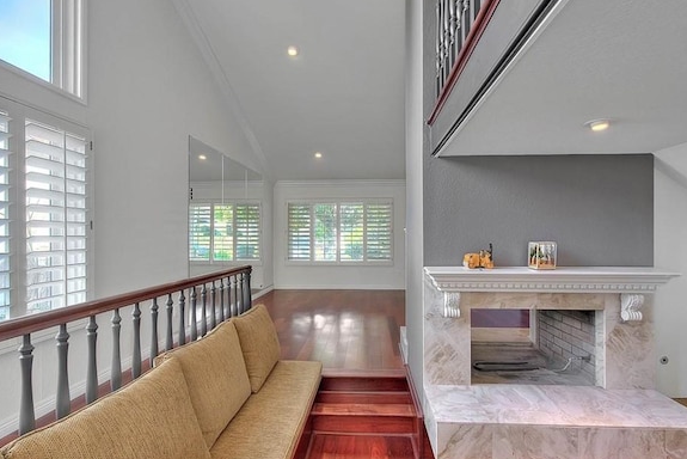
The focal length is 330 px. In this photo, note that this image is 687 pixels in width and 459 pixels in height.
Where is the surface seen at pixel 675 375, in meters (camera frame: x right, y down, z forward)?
(2.45, 1.08, 2.32)

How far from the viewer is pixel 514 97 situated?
4.32ft

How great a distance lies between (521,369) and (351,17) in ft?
12.8

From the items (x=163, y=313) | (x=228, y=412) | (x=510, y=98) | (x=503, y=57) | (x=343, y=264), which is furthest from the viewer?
(x=343, y=264)

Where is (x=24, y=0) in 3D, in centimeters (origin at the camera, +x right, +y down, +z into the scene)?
(-203, -146, 219)

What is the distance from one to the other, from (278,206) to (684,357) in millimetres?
6271

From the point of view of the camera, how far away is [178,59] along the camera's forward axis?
3.65 m

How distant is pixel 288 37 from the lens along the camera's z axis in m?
4.02

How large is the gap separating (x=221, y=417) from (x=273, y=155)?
502cm

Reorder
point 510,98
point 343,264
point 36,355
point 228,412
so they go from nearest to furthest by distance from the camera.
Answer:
point 510,98, point 228,412, point 36,355, point 343,264

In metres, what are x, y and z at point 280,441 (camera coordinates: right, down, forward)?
(-0.31, 1.05, 1.62)

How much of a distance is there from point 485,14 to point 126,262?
3.06m

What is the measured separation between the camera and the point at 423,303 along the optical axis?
217 centimetres

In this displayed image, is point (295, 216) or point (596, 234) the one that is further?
point (295, 216)

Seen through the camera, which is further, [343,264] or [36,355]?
[343,264]

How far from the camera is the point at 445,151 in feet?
6.84

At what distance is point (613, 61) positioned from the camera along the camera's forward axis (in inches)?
40.6

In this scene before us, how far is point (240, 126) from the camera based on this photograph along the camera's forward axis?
5189 millimetres

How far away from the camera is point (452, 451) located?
1.74m

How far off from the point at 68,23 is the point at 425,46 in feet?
8.30

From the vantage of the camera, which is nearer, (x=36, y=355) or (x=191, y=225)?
(x=36, y=355)

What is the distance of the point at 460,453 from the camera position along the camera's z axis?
1.73m

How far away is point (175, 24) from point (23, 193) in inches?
97.7
